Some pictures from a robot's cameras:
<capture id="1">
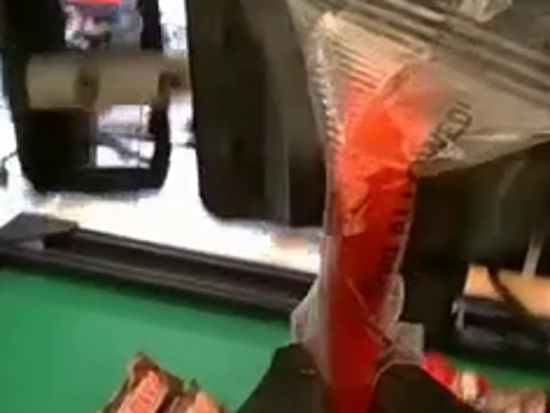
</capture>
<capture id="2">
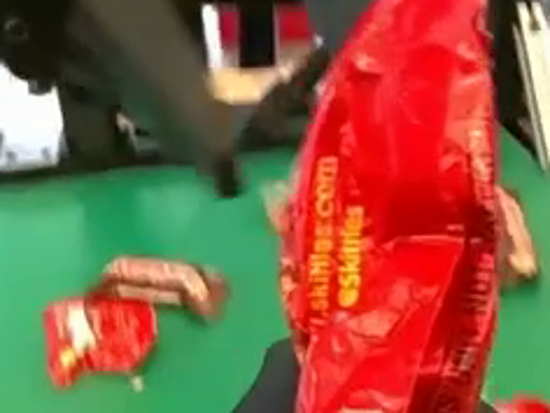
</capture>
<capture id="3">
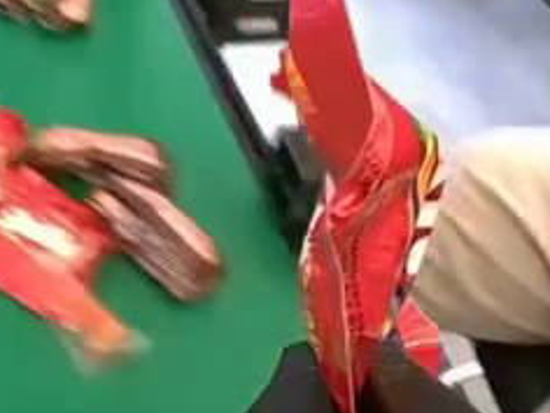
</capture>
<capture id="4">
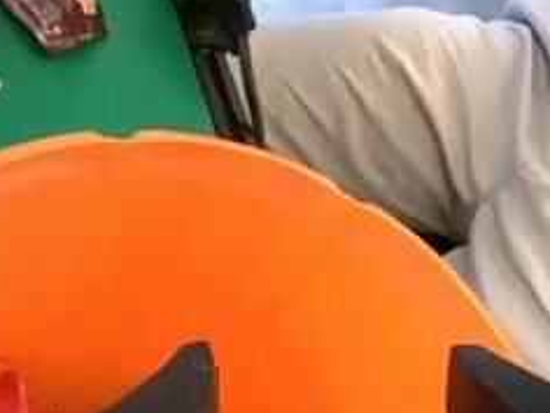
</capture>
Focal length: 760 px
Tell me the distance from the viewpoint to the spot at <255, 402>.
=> about 24.0 centimetres
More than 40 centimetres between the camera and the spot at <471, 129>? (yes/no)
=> yes
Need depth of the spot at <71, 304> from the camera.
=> about 21.8 centimetres
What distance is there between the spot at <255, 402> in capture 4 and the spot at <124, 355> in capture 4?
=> about 4.6 centimetres
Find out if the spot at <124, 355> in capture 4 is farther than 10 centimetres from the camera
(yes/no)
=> yes
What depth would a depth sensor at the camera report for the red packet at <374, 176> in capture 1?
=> about 9.8 centimetres
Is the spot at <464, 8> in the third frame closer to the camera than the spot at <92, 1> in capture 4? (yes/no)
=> no
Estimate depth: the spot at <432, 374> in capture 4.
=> about 21.0 centimetres
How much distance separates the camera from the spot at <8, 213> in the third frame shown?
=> about 40.7 centimetres
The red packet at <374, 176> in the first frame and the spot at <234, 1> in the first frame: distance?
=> about 7.0 centimetres
